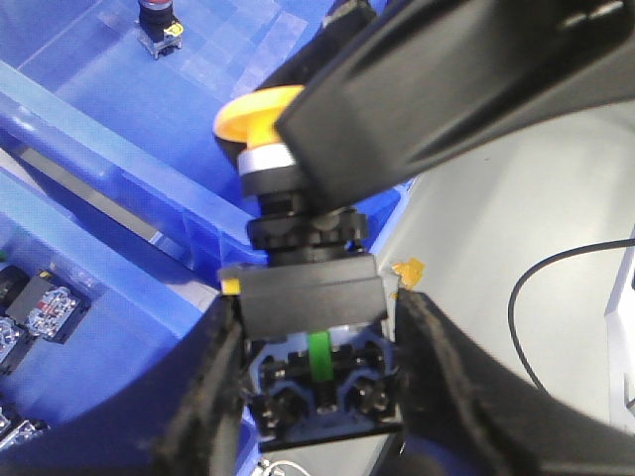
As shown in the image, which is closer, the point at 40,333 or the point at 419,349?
the point at 419,349

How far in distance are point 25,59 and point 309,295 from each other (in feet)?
1.524

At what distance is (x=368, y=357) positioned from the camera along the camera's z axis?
4.27 inches

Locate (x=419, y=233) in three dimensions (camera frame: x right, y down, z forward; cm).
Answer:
(26.0, 4.1, 125.9)

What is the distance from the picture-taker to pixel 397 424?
107mm

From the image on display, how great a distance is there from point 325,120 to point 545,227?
52.35 inches

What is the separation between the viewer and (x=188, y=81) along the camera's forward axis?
1.592 feet

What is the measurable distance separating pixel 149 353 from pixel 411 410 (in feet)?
1.024

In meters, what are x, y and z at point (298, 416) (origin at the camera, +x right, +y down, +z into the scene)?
(-0.004, 0.043, 0.106)

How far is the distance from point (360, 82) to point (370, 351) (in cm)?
6.0

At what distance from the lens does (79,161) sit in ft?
0.941

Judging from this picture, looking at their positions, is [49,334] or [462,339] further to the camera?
[49,334]

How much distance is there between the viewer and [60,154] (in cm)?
29.1

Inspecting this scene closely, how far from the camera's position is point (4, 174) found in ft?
0.816

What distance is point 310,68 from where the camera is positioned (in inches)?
5.27

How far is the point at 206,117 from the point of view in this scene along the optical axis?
0.473 metres

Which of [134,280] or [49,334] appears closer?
[134,280]

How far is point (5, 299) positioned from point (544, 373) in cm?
113.0

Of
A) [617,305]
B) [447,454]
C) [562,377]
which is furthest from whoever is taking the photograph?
[562,377]

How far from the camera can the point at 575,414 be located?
2.56 inches

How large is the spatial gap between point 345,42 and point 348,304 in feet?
0.263

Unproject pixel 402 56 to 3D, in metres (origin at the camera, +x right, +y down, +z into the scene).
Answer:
(0.018, -0.035, 0.107)

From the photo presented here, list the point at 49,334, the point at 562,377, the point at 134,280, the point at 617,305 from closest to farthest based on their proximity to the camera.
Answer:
1. the point at 134,280
2. the point at 49,334
3. the point at 617,305
4. the point at 562,377
